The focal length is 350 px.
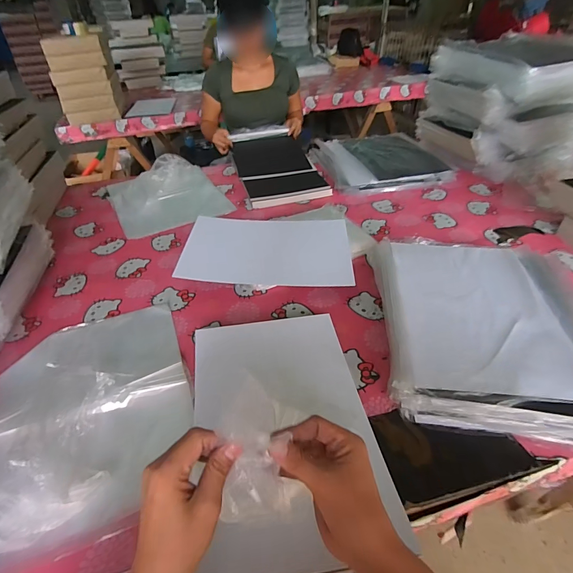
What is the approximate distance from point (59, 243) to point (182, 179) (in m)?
0.464

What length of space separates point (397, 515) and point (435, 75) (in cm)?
132.4

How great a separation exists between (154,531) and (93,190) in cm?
127.4

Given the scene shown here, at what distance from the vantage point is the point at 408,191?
113.0 cm

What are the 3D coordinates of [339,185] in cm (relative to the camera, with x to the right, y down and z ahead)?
(16.5, -31.8, 111.3)

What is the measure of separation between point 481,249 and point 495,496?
477 millimetres

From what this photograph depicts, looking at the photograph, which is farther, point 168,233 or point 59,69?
point 59,69

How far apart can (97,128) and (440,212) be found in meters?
2.029

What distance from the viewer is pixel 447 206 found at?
1061 mm

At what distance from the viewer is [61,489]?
0.446 m

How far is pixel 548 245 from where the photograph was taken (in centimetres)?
88.0

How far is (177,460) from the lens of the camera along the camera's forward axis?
11.15 inches

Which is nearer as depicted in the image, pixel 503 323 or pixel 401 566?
pixel 401 566

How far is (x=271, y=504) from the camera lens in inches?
13.22

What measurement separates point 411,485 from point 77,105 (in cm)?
240.2

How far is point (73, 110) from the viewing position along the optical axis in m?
1.977

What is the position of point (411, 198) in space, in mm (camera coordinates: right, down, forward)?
(389, -275, 1119)

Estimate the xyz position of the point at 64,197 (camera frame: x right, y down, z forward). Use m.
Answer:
(-0.775, -0.312, 1.202)

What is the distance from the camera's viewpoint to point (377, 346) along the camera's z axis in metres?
0.642

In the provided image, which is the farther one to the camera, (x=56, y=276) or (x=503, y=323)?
(x=56, y=276)

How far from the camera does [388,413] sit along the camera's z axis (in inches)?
21.81

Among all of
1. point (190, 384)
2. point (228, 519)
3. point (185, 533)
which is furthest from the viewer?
point (190, 384)

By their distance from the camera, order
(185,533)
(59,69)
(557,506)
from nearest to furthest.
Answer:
(185,533) < (557,506) < (59,69)
